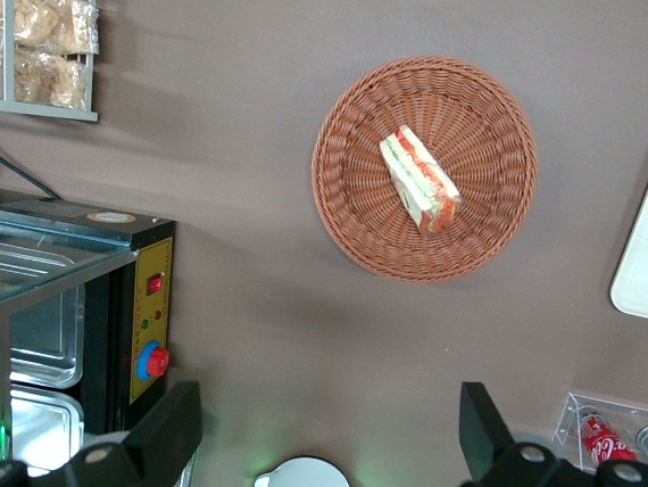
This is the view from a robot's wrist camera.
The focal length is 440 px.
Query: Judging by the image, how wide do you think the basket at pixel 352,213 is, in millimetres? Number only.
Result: 293
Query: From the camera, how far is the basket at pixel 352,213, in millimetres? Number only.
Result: 632
